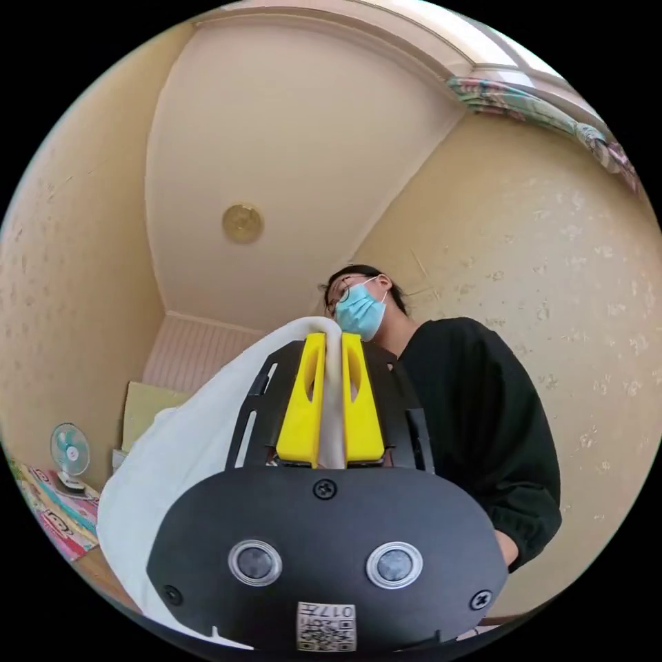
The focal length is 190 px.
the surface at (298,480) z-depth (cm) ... 4.7
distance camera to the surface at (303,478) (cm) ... 4.8
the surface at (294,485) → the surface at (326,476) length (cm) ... 1.0
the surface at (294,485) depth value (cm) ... 4.6
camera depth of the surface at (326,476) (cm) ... 4.9
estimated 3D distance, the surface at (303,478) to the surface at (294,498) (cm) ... 0.6
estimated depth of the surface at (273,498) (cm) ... 4.2
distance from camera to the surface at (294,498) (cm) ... 4.3
